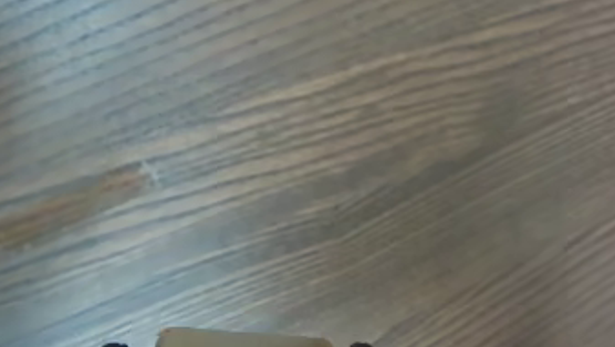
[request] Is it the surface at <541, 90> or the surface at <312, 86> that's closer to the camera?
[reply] the surface at <312, 86>
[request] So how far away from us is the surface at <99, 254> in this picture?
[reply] 284 mm
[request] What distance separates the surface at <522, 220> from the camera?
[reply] 419 mm
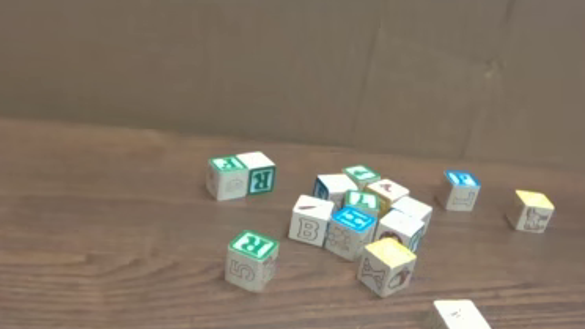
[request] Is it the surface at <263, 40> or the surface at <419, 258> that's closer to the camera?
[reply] the surface at <419, 258>
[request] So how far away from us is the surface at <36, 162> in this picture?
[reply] 496 mm
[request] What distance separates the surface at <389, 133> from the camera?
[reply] 644 mm
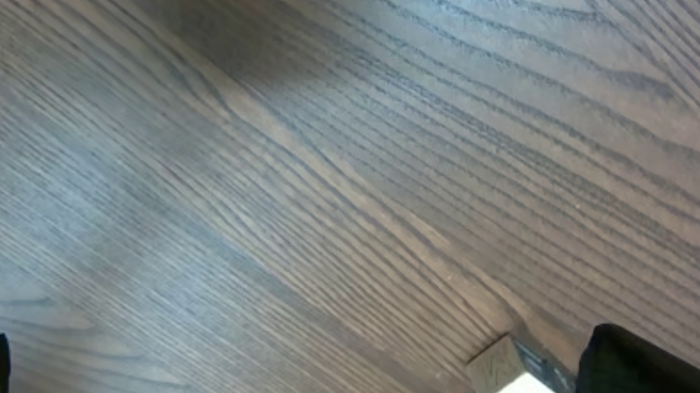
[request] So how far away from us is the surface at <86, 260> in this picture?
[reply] 290 mm
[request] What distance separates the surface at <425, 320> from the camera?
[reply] 322 mm
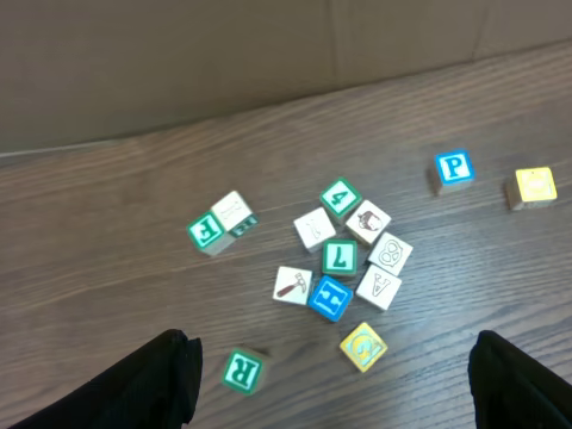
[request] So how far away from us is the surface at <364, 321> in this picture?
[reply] 351 mm
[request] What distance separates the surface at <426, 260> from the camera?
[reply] 356 mm
